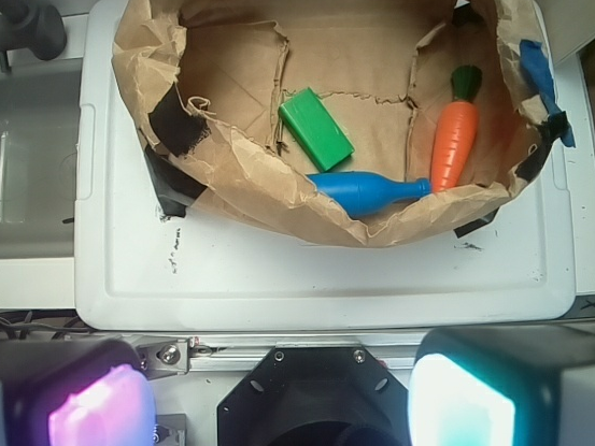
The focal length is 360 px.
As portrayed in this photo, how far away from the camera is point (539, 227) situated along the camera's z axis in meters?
0.296

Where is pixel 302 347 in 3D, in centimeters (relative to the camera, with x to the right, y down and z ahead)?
(0.5, 9.5, 26.7)

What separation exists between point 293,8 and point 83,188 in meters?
0.235

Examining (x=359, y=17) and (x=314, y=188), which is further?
(x=359, y=17)

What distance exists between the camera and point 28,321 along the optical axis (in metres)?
0.281

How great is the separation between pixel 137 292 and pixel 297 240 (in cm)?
13.8

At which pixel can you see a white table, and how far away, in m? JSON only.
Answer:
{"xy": [320, 285], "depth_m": 0.283}

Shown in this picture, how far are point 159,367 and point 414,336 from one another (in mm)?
204

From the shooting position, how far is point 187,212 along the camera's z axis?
0.287 meters

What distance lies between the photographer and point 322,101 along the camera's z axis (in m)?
0.297

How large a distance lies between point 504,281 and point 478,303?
29mm

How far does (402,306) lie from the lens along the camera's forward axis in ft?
0.928

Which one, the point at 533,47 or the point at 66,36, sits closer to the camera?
the point at 533,47

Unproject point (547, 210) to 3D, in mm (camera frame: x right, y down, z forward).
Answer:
(208, -11, 298)

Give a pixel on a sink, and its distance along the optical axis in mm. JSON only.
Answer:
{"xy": [8, 188], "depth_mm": 324}

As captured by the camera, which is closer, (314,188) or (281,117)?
(314,188)

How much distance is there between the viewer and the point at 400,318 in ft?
0.925

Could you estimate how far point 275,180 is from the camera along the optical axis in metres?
0.170

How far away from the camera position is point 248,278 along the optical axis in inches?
11.10
